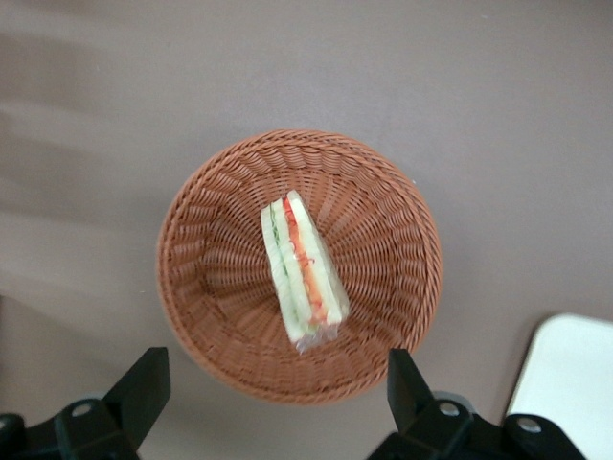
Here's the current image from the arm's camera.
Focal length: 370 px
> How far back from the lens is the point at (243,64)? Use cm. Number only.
39.8
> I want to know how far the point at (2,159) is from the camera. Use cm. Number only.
42.1
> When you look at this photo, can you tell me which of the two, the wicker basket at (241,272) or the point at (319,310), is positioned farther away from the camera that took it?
wicker basket at (241,272)
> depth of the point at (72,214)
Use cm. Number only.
43.1
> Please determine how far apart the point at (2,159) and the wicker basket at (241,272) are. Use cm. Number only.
30.1
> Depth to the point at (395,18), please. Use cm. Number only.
38.7
